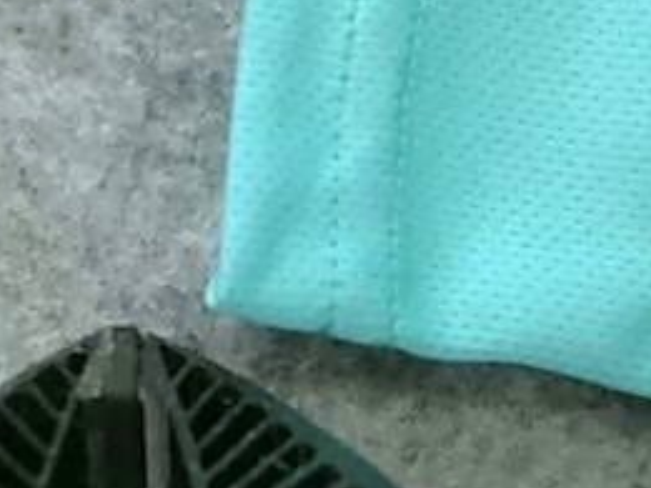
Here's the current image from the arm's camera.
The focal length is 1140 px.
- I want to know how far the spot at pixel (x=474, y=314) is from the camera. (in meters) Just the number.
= 0.122
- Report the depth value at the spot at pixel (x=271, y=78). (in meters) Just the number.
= 0.118
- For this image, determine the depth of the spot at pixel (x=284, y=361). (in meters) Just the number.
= 0.135
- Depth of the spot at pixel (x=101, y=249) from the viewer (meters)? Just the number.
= 0.132
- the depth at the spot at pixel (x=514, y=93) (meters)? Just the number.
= 0.121
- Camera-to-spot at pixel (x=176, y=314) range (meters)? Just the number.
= 0.134
